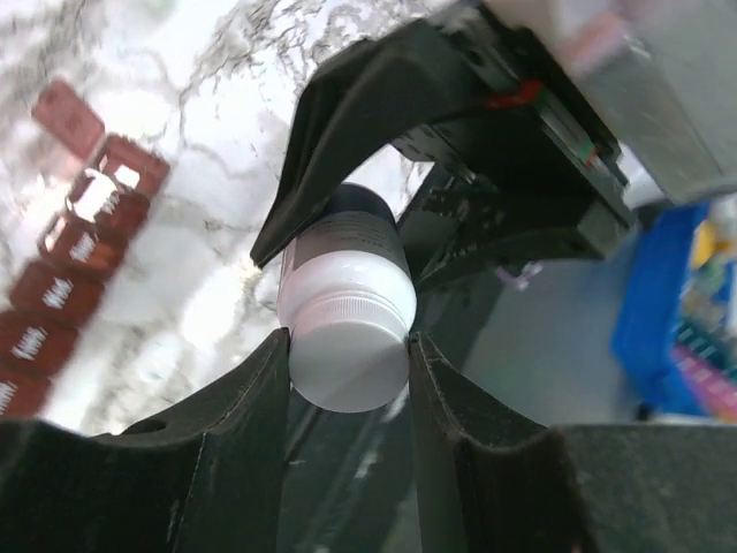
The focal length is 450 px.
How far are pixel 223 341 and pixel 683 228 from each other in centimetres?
75.3

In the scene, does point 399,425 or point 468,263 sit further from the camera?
point 399,425

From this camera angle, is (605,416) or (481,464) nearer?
(481,464)

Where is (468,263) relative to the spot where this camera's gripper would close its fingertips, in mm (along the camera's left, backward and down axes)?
(-45, -31, -26)

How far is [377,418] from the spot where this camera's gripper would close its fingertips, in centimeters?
27.2

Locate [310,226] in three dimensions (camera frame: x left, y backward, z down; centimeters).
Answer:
(2.4, -17.5, -2.2)

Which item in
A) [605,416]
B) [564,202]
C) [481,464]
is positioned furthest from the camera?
[605,416]

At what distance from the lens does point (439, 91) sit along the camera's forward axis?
0.11 meters

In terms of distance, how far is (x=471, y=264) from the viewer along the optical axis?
180mm

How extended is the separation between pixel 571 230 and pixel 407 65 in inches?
2.90

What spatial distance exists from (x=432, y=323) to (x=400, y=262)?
295 millimetres

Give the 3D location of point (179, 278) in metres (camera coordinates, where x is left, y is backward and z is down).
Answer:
(0.131, -0.305, -0.003)

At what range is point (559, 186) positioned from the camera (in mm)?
148

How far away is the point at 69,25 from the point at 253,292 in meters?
0.20

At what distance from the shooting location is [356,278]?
0.15m

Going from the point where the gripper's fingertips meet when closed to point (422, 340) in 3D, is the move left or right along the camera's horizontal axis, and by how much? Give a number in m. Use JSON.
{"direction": "right", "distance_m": 0.021}

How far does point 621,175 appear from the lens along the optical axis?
14.7 centimetres

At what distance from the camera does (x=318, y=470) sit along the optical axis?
361 millimetres

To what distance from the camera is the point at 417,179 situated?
1.506 feet

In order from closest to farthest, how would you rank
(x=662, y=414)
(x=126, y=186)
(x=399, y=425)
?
(x=126, y=186) < (x=399, y=425) < (x=662, y=414)

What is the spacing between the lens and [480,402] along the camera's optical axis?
0.279 feet

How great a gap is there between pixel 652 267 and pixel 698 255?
9.9 cm

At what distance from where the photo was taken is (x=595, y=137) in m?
0.13

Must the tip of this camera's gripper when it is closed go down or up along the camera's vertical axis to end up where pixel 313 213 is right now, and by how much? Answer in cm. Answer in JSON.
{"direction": "up", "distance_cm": 4.4}

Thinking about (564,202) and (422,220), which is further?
(422,220)

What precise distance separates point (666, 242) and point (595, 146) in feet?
2.41

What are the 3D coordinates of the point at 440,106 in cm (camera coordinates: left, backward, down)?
(-1.8, -11.6, -4.5)
